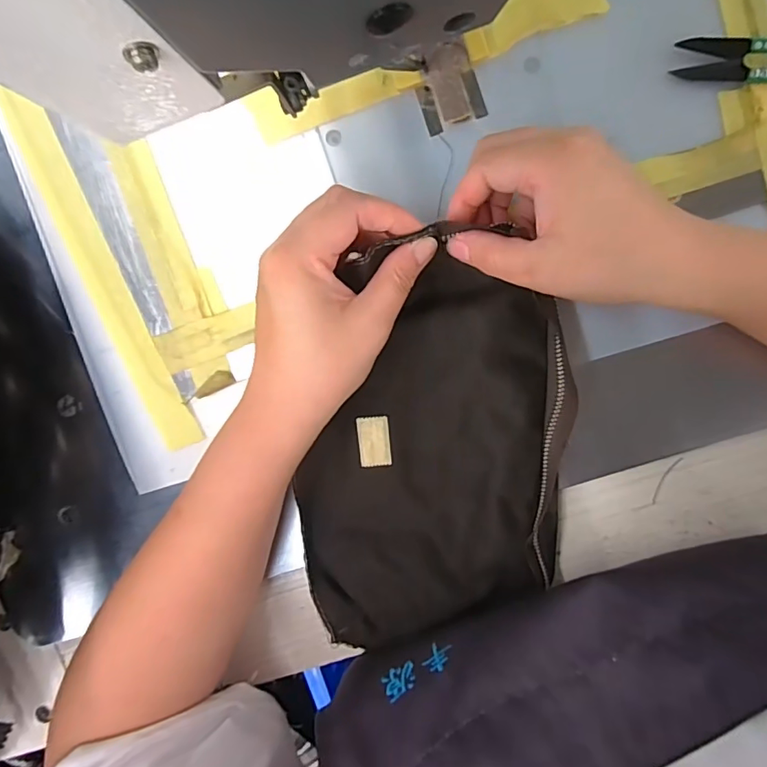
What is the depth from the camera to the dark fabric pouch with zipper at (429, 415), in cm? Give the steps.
Edge pixels: (442, 221), (391, 644)
True size across the view ≈ 24.1 cm
Size in the image = sqrt((442 - 391)^2 + (644 - 221)^2) = 426 px
Focal length ≈ 490 px
Distance = focal length * true size / size in the image = 490 * 24.1 / 426 = 27.7 cm
